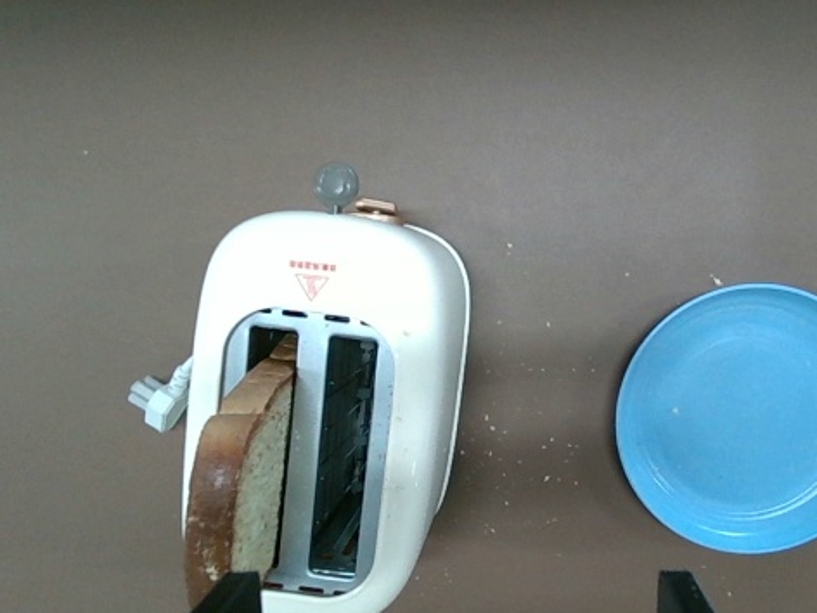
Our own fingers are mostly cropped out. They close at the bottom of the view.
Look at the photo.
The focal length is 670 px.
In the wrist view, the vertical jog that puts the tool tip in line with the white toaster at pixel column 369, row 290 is 68 mm up.
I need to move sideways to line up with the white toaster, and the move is 57 mm to the left.
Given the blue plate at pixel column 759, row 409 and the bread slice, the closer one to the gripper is the bread slice.
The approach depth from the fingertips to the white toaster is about 177 mm.
